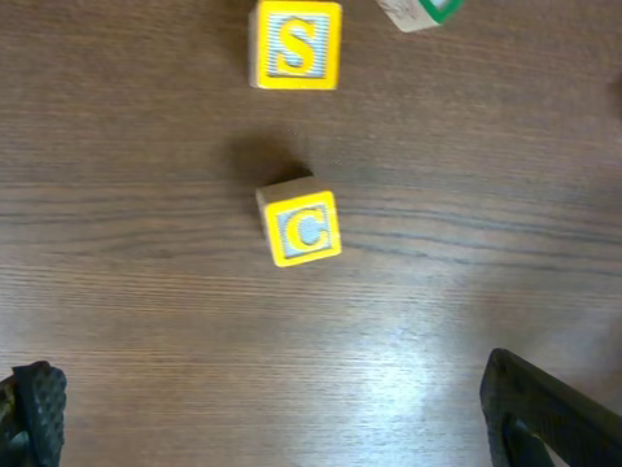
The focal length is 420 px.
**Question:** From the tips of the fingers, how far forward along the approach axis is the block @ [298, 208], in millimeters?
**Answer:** 94

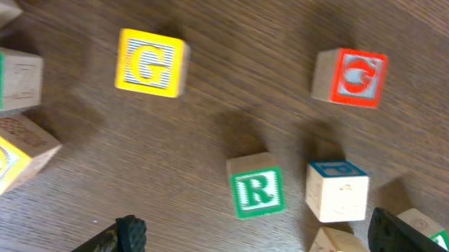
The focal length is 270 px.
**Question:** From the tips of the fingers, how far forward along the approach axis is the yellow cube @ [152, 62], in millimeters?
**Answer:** 69

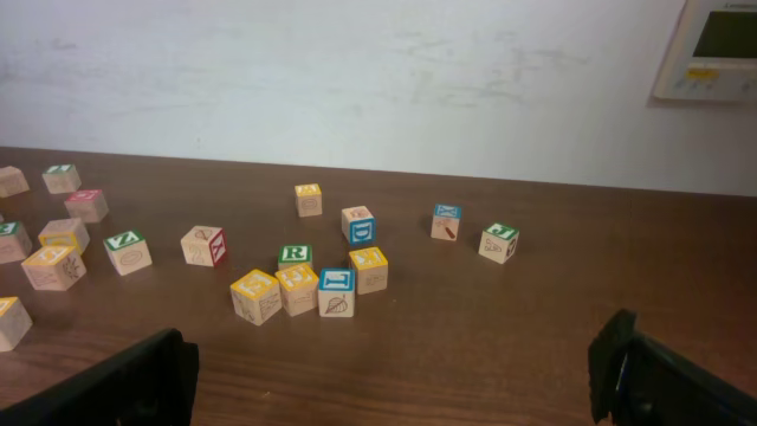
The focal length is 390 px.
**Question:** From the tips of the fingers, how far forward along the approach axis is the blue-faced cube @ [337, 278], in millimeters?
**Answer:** 213

